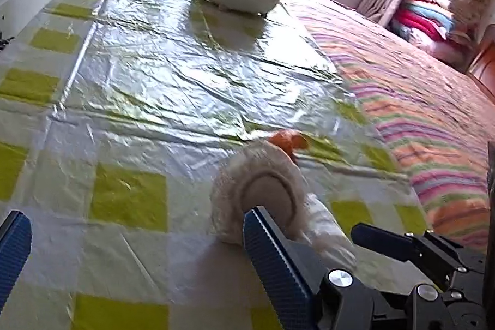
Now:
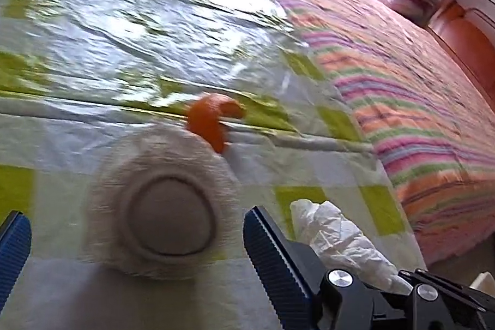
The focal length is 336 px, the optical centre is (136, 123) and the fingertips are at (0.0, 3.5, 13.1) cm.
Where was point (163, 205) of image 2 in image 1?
[264, 193]
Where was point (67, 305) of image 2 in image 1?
[195, 265]
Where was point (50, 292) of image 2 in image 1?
[182, 255]
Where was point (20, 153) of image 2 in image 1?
[153, 164]
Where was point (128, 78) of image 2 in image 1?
[222, 118]
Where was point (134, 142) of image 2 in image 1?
[242, 152]
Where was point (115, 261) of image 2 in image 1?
[230, 232]
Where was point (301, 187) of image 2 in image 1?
[349, 202]
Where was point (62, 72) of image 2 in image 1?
[172, 111]
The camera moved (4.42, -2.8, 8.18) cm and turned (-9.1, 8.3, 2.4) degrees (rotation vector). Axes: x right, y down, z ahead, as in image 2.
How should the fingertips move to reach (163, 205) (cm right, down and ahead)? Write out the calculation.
In image 1: (264, 193)
Lens distortion: large, but it mostly cancels out here
With the camera's turn undone = (264, 193) rotated by (9.1, -8.3, -2.4) degrees = (210, 133)
Disparity in y = 133 - 205 = -72 px
Pixels from centre = 133 - 123 = 10 px
Depth = (focal length * move down - pixels from centre * move ahead) / disparity = (336 * (-2.8) - 10 * 8.18) / (-72) = (-940.8 - 81.8) / (-72) = -1022.6 / (-72) = 14.2 cm
Right of the camera = (x - centre x) * depth / focal length = (163 - 136) * 14.2 / 336 = 1.1 cm
Down from the camera = (y - centre y) * depth / focal length = (205 - 123) * 14.2 / 336 = 3.5 cm
From the fingertips = (right, down, depth) - fingertips = (1.1, 3.5, 14.2) - (0.0, 3.5, 13.1) = (1.1, 0.0, 1.1) cm
Is that point where the fingertips would close? maybe
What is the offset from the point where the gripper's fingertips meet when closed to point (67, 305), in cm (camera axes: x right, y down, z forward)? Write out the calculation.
In image 1: (195, 265)
Lens distortion: too large to triangulate
Depth by eye ~ 14.2 cm
Right of the camera ~ -3.3 cm
Down from the camera ~ 8.7 cm
From the fingertips = (right, down, depth) - fingertips = (-3.3, 8.7, 14.2) - (0.0, 3.5, 13.1) = (-3.3, 5.2, 1.1) cm
Is that point where the fingertips would close? no
